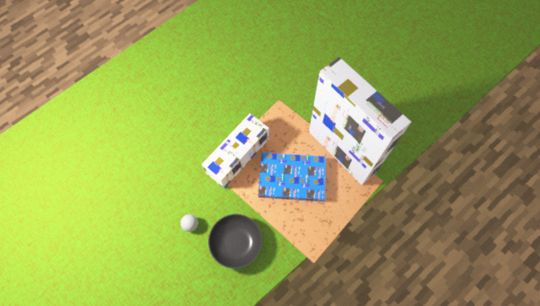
Q: Report the point-to-point distance between the ball at (189, 222) and the book at (292, 177).
A: 28.8 centimetres
Q: From this vantage point, how far off is the spot at pixel (126, 51)?
A: 127.3 centimetres
Q: how far apart the spot at pixel (323, 116) and the spot at pixel (126, 51)
A: 67.3 centimetres
Q: Please tell me the depth of the box at (236, 150) as seen from the camera.
A: 106.5 centimetres
